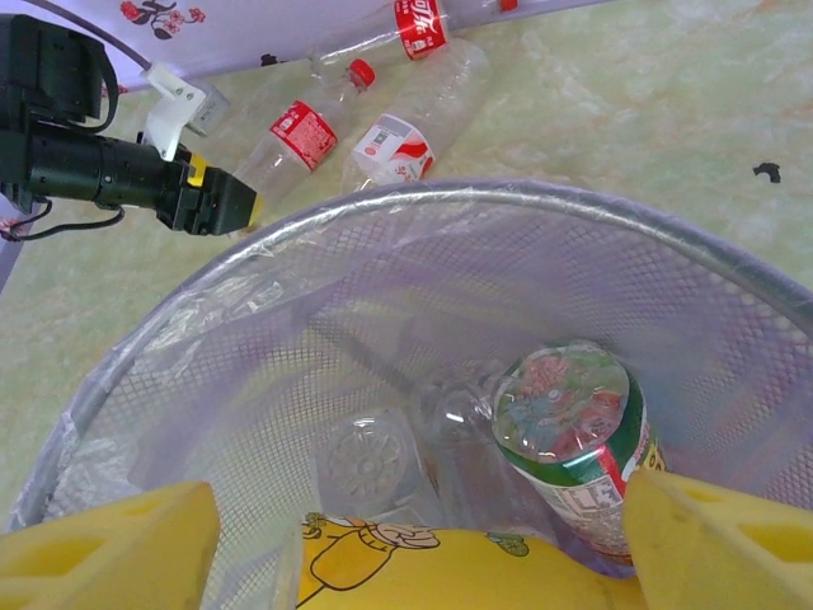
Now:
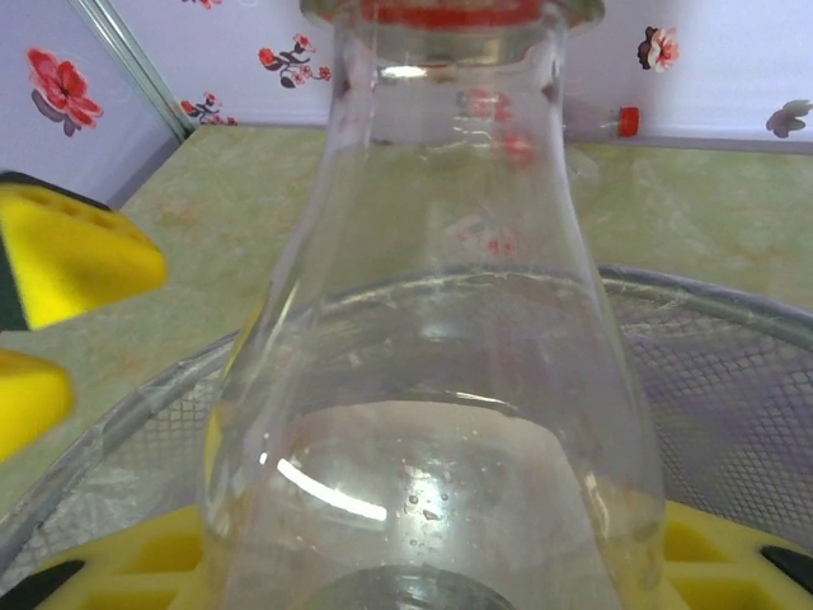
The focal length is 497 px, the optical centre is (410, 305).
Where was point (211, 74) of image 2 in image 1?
hidden
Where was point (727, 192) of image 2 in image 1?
[610, 46]
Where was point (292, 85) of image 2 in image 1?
[168, 36]
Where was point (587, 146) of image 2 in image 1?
[474, 30]
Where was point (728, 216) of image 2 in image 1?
[614, 70]
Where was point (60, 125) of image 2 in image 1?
out of view
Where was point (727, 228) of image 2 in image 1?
[614, 82]
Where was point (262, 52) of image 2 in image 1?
[123, 6]
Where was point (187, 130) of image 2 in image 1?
hidden
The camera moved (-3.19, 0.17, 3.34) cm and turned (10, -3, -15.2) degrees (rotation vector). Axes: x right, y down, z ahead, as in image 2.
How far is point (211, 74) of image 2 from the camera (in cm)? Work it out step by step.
Match in image 1: hidden, so can't triangulate
Estimated depth ≈ 76.3 cm
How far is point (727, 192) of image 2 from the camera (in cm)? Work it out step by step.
Match in image 1: (610, 46)
Lens distortion: small
Corrected for the turn = (610, 46) rotated by (-10, 3, 15.2) degrees = (675, 203)
Parallax in x = 675 − 727 = -52 px
Pixels from centre = 675 − 410 = 265 px
Depth = (focal length × move right − pixels from centre × move ahead) / parallax = (497 × (-3.19) − 265 × 3.34) / (-52) = (-1585.43 − 885.1) / (-52) = -2470.53 / (-52) = 47.5 cm
